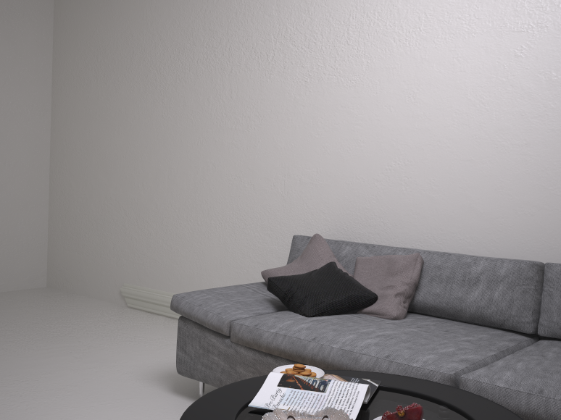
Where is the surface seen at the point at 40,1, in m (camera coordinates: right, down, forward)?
(-2.24, -1.95, 5.99)

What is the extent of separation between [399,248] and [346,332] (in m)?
0.80

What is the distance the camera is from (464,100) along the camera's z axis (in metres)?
3.39

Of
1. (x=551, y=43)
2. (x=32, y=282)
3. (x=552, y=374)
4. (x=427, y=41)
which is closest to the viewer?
(x=552, y=374)

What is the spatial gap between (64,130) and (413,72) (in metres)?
3.65

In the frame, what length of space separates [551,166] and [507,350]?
1.00 meters

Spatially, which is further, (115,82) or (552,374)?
(115,82)

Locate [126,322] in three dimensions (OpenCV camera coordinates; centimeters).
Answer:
(-114, 83, 481)

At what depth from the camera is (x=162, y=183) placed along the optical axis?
5.06 m

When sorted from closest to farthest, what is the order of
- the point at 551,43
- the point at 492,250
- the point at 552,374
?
1. the point at 552,374
2. the point at 551,43
3. the point at 492,250

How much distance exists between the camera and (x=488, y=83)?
3.30 metres

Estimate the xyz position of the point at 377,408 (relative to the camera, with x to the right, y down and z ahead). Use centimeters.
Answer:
(28, 57, 185)

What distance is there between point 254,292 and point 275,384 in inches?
58.4

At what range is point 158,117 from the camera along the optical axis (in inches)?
200

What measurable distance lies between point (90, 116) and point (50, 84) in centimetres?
74

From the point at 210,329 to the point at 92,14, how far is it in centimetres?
373

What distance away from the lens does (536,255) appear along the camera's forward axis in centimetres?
316

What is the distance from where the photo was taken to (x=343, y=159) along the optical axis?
3920 mm

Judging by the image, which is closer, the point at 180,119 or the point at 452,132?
the point at 452,132

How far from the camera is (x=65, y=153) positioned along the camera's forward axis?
598cm

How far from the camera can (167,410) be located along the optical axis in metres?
3.04

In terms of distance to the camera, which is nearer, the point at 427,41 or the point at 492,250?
the point at 492,250

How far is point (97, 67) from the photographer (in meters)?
5.63
